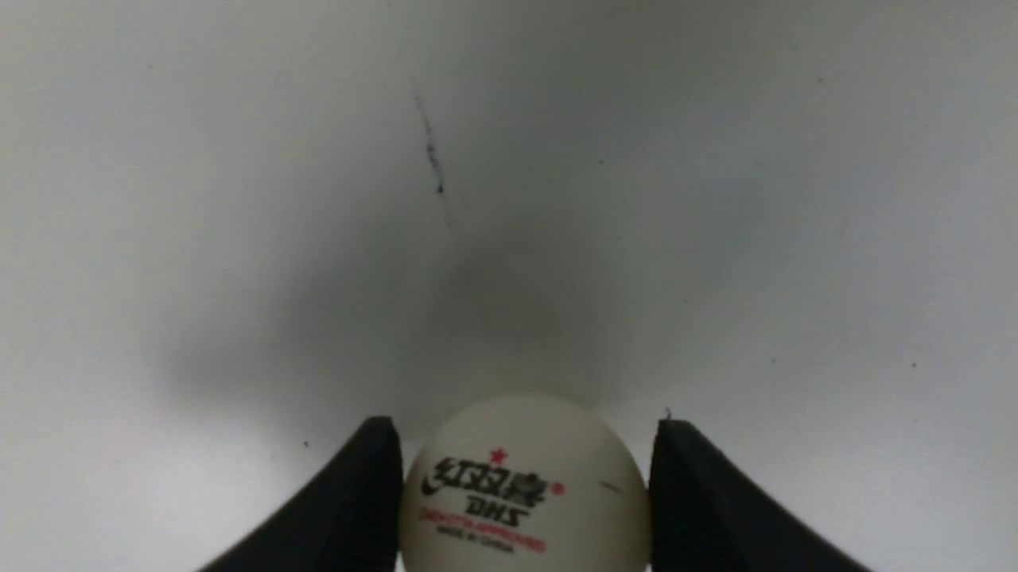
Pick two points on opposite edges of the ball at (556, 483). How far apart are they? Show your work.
True span ~ 3.5 cm
Endpoints: (406, 483), (644, 483)
Apparent span = 644 - 406 = 238 px
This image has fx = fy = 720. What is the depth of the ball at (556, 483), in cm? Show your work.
Depth = focal length * true span / apparent span = 720 * 3.5 / 238 = 10.6 cm
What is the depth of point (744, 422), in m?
0.142
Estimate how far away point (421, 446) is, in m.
0.131
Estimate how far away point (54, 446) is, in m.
0.120
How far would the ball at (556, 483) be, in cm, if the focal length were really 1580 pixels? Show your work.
Depth = focal length * true span / apparent span = 1580 * 3.5 / 238 = 23.2 cm
